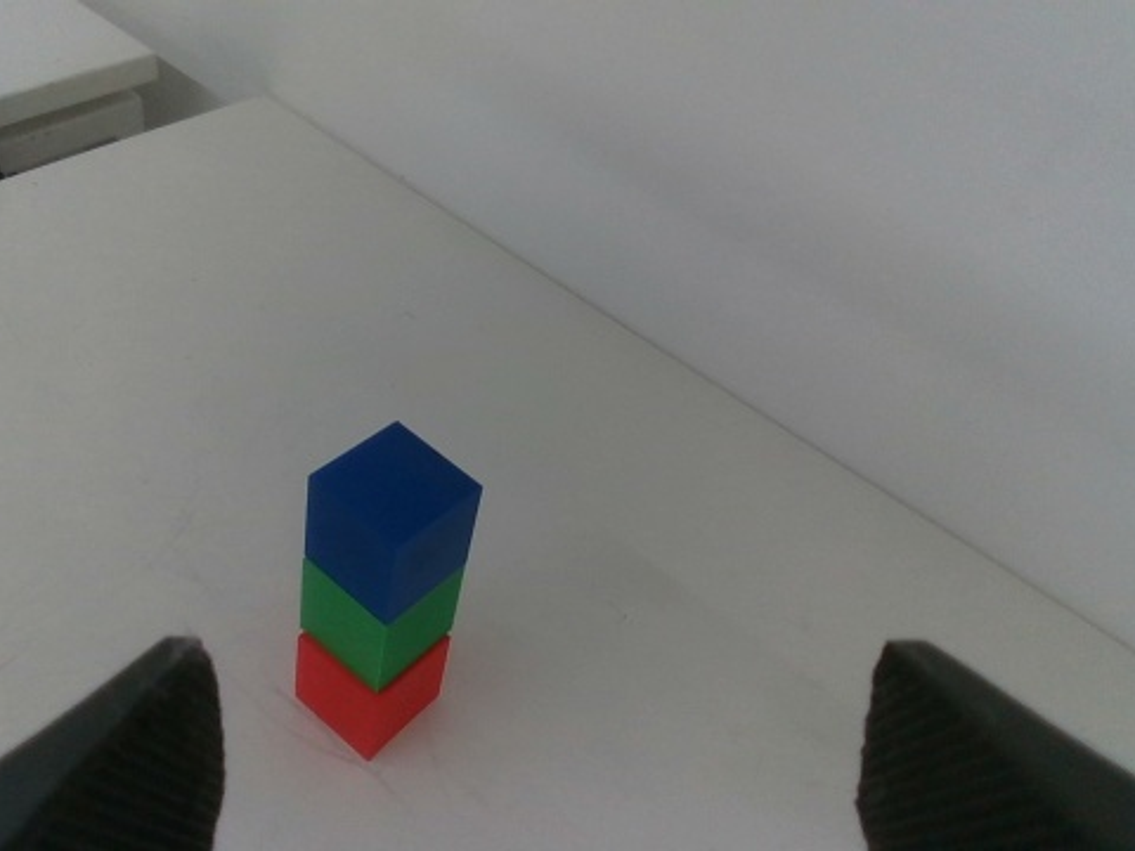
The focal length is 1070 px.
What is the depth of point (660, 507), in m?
0.662
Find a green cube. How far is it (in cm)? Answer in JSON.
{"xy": [374, 646], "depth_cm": 44.3}
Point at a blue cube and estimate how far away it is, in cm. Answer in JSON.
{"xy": [393, 499], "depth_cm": 41.4}
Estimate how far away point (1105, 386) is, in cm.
58.1
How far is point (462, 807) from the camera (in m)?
0.491
